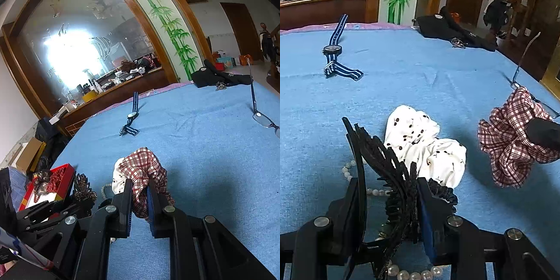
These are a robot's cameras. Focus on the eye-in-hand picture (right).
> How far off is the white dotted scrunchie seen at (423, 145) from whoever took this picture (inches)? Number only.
7.4
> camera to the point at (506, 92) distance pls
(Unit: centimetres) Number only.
37.4
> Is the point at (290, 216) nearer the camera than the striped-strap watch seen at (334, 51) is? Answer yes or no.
yes
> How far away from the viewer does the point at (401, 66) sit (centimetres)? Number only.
35.5
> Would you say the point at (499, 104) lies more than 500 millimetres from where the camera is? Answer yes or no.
no
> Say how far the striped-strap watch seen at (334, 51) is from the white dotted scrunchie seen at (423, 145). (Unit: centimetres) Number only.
29.2
